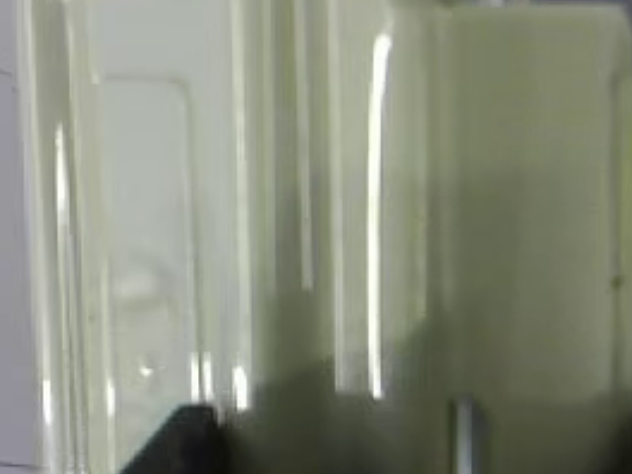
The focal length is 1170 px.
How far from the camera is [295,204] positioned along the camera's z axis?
0.106 m

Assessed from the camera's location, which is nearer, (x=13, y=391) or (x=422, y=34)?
(x=422, y=34)

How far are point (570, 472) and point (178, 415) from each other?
4.0cm

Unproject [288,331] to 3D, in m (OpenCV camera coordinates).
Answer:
(-0.002, 0.009, 0.107)

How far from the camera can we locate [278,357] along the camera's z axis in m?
0.107

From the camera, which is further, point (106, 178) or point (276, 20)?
point (106, 178)

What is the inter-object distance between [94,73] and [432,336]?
0.221 ft

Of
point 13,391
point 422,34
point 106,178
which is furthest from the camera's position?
point 13,391

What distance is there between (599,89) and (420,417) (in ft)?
0.104

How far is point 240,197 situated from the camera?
0.109m

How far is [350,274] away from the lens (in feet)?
0.333

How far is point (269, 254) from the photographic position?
10.7 centimetres

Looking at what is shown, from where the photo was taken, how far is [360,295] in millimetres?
101

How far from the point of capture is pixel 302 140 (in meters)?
0.105

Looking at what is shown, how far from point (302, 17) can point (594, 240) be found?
3.2 cm

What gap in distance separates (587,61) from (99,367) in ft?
0.267

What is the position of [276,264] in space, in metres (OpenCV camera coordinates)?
(-0.004, 0.002, 0.107)

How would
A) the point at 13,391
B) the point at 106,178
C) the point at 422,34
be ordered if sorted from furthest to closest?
the point at 13,391, the point at 106,178, the point at 422,34

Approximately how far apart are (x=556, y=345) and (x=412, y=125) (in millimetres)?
23

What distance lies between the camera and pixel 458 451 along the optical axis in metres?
0.098

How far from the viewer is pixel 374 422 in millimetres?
101

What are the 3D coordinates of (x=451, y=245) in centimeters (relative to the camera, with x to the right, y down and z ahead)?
(1.1, 0.1, 9.7)

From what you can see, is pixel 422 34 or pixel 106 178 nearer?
pixel 422 34
